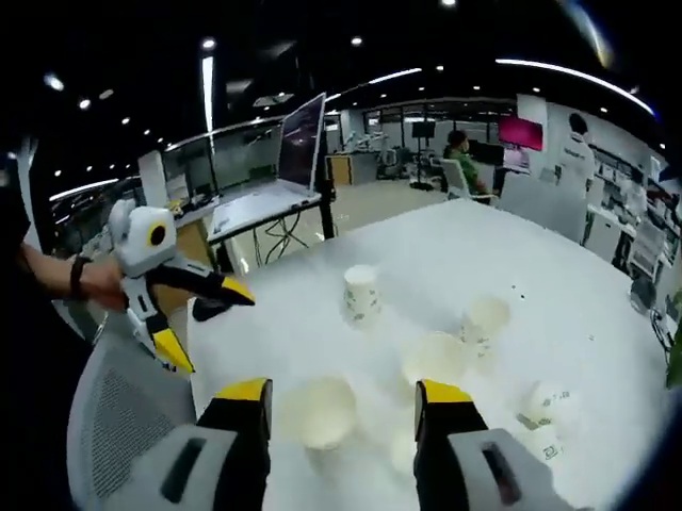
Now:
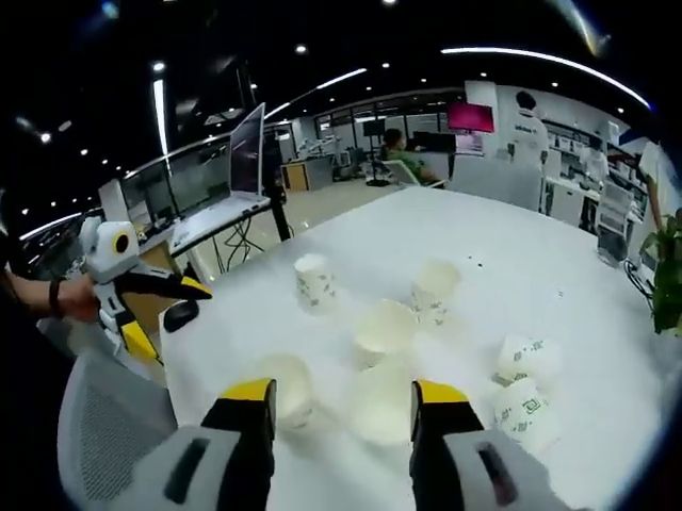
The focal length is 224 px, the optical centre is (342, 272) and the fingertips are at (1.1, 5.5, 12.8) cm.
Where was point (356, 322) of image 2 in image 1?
[402, 345]
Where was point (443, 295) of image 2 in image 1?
[491, 331]
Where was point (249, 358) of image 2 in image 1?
[286, 366]
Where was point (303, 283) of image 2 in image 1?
[350, 296]
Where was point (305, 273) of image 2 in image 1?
[354, 285]
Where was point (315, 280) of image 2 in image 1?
[364, 294]
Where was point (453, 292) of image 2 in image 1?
[500, 329]
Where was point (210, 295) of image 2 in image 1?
[253, 302]
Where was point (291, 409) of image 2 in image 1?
[336, 438]
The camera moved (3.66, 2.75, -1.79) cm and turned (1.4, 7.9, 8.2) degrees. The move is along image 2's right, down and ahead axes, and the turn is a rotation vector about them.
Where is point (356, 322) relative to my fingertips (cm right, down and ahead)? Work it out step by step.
In image 1: (402, 345)
Lens distortion: too large to triangulate
Estimated depth ≈ 34.6 cm
Right of the camera = (x - centre x) * depth / focal length = (356 - 342) * 34.6 / 224 = 2.2 cm
Down from the camera = (y - centre y) * depth / focal length = (322 - 272) * 34.6 / 224 = 7.7 cm
Offset = (right, down, depth) - fingertips = (2.2, 7.7, 34.6) - (1.1, 5.5, 12.8) = (1.1, 2.2, 21.8) cm
Would the fingertips close on that exact spot? no
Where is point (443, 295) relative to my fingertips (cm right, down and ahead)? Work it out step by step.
In image 1: (491, 331)
Lens distortion: too large to triangulate
Estimated depth ≈ 25.7 cm
Right of the camera ≈ 12.5 cm
Down from the camera ≈ 2.9 cm
Offset = (right, down, depth) - fingertips = (12.5, 2.9, 25.7) - (1.1, 5.5, 12.8) = (11.4, -2.6, 12.9) cm
Would the fingertips close on that exact spot? no
